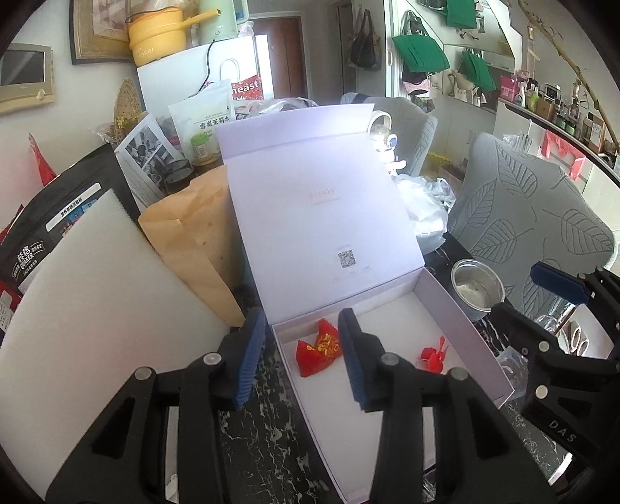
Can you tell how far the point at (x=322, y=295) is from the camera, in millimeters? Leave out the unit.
274
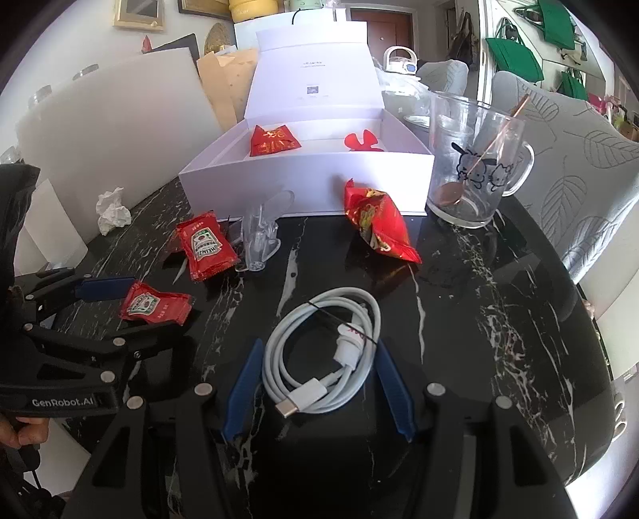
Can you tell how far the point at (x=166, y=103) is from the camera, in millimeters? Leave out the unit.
271
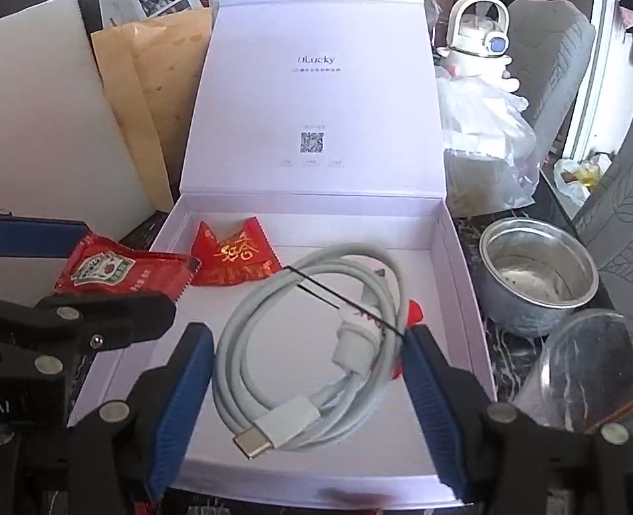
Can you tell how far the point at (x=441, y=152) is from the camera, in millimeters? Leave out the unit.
326
